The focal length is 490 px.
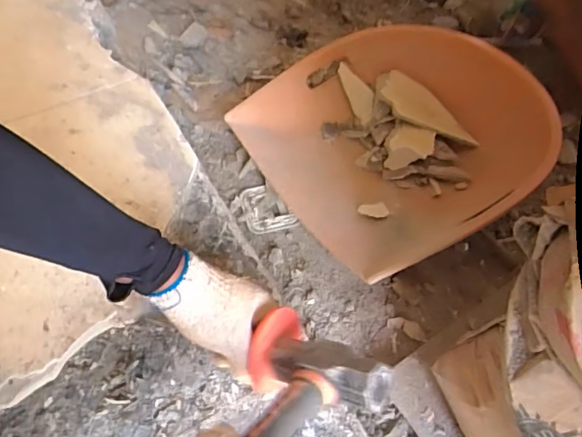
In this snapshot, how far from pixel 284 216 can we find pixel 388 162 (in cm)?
19.0

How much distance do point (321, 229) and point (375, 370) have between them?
0.315 metres

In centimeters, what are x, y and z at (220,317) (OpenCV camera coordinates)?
(-6.1, 8.5, 42.4)

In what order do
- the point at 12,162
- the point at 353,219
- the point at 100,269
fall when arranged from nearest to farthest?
the point at 12,162
the point at 100,269
the point at 353,219

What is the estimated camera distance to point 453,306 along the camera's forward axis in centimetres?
66.4

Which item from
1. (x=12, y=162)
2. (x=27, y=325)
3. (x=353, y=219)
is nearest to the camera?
(x=12, y=162)

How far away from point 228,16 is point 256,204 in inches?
21.06

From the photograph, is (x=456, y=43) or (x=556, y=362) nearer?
(x=556, y=362)

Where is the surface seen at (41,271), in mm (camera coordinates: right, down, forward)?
(-284, 61, 562)

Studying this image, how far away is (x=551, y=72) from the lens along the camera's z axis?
3.395 feet

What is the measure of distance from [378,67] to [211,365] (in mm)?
588

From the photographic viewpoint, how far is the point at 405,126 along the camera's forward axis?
0.815 meters

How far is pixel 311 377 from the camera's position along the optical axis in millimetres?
389

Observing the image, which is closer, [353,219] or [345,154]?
[353,219]

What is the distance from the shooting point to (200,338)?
42.5cm

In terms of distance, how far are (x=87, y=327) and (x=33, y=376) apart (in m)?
0.067

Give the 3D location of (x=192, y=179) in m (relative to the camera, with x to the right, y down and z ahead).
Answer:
(-0.129, -0.051, 0.648)

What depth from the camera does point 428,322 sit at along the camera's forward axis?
2.110 feet

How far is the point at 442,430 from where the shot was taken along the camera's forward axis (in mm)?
538

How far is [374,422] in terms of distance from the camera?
0.556 m

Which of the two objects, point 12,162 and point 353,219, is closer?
point 12,162

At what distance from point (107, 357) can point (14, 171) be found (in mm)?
258

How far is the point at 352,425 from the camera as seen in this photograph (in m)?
0.482
